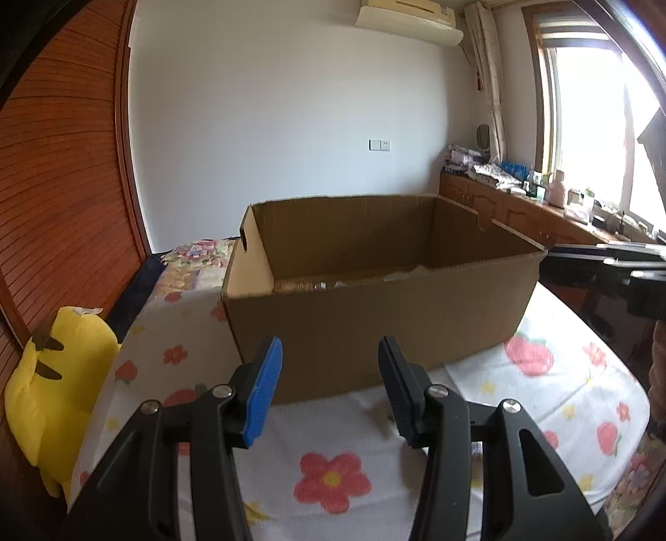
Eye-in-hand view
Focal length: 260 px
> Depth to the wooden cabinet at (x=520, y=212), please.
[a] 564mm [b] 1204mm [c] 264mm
[b] 1204mm
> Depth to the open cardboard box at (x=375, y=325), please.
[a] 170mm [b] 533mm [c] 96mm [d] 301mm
[a] 170mm
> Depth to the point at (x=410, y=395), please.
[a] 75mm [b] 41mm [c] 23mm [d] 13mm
[a] 75mm
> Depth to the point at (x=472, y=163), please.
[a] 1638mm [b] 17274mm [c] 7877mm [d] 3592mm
[a] 1638mm
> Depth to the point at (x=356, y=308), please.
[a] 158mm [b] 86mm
[a] 158mm
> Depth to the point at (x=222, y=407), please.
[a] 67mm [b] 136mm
[a] 67mm
